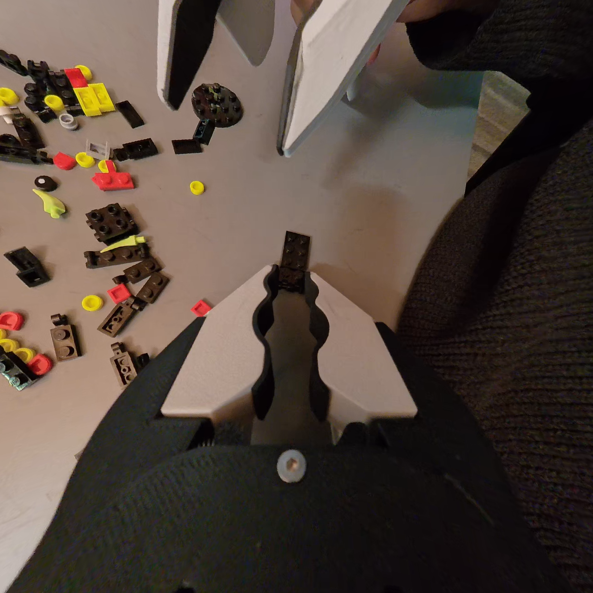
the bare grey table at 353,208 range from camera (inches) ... 7
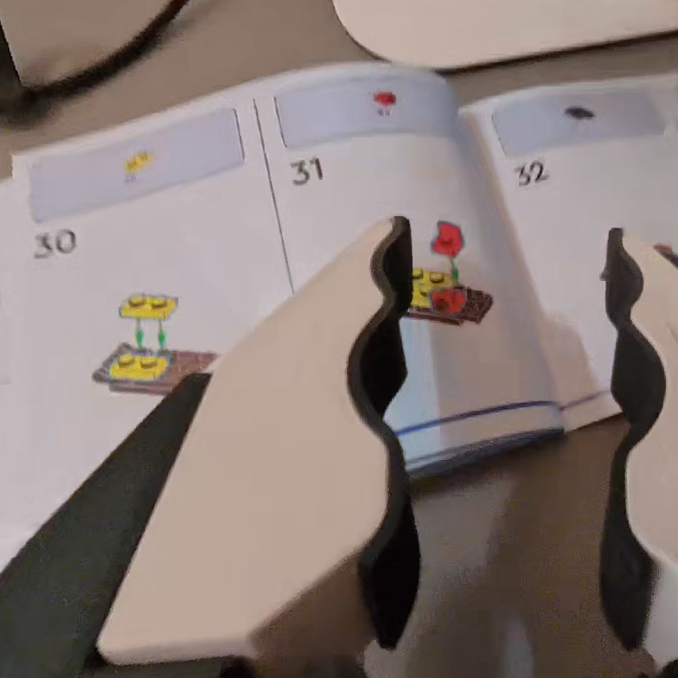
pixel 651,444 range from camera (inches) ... 3
